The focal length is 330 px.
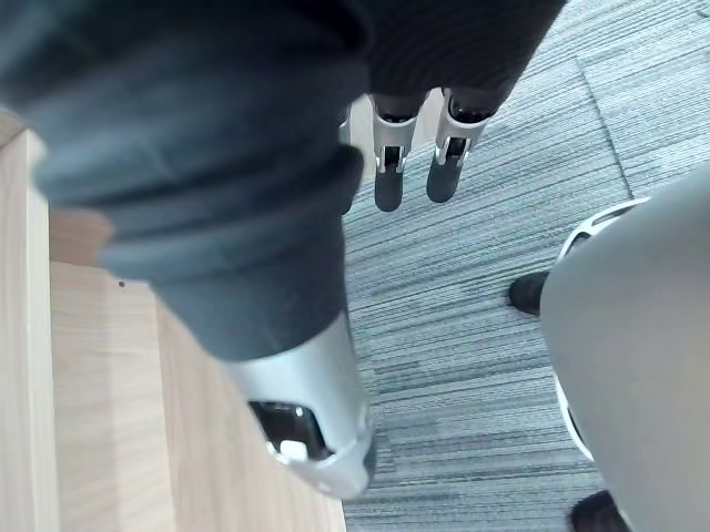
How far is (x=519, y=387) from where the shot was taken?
0.53 m

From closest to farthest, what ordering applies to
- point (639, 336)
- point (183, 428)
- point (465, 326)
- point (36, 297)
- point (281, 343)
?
1. point (281, 343)
2. point (639, 336)
3. point (36, 297)
4. point (465, 326)
5. point (183, 428)

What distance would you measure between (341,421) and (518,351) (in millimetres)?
541

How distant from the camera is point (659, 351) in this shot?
0.392 ft

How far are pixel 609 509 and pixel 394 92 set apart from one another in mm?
625

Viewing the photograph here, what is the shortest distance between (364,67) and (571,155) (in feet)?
2.04

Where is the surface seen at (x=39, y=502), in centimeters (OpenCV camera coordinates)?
(-23.7, 17.4, 25.4)

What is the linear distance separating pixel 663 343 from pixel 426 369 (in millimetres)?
496

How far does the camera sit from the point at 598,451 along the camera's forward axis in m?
0.15

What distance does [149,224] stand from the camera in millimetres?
56

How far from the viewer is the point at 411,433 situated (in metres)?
0.59

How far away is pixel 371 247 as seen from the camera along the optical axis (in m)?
0.66

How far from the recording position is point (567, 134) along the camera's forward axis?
1.793ft

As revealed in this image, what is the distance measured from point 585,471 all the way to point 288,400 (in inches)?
23.84

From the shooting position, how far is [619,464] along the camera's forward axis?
0.14m

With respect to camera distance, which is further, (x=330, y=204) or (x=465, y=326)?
(x=465, y=326)

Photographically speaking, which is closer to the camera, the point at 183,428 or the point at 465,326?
the point at 465,326

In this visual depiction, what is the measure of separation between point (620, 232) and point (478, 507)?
56.3 centimetres

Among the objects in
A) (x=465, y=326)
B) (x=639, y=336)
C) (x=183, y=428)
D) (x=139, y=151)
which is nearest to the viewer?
(x=139, y=151)

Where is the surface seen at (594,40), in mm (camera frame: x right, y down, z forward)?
(408, -391, 542)

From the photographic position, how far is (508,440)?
532mm

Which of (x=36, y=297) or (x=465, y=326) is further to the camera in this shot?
(x=465, y=326)

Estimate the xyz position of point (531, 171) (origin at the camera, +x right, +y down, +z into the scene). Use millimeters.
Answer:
(313, -181, 562)
